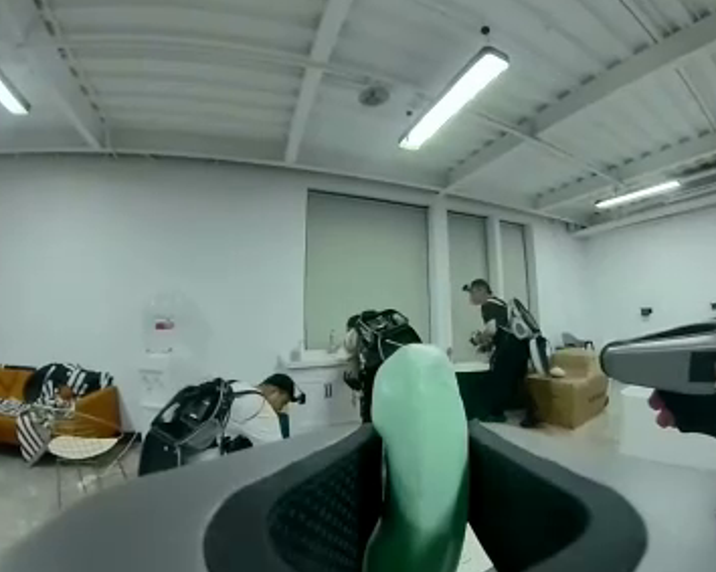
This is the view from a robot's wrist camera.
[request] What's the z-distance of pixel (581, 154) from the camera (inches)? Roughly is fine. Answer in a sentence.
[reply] The estimated depth of pixel (581, 154) from the camera is 101 in.
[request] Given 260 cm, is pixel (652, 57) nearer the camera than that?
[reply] Yes
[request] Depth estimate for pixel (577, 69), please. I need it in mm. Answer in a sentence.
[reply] Along the camera's viewing axis, pixel (577, 69) is 1494 mm out.
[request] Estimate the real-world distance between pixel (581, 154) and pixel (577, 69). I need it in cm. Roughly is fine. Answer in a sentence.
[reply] Going straight from pixel (581, 154) to pixel (577, 69) covers 140 cm.
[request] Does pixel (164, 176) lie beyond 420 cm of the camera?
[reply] No
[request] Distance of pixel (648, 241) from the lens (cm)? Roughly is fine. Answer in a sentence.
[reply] Pixel (648, 241) is at a depth of 337 cm.
